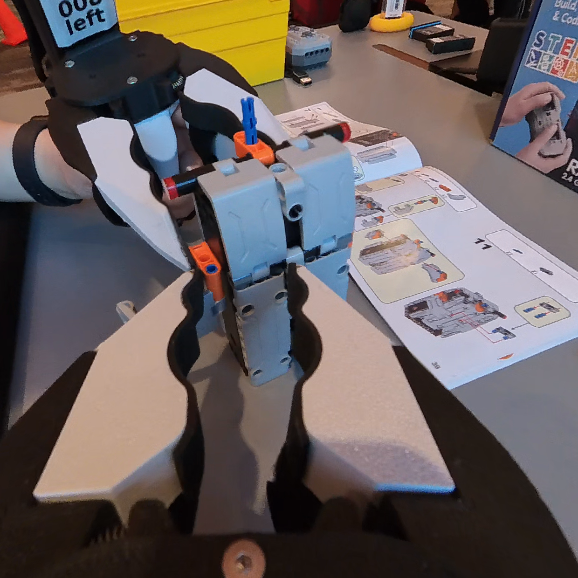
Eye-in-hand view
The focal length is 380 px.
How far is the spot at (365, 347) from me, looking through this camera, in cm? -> 9.6
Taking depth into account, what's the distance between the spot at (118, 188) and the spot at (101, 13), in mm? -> 116
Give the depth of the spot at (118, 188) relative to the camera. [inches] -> 6.5
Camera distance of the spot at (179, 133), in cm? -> 23.8
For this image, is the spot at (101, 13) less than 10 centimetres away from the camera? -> no
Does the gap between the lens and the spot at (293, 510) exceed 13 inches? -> no
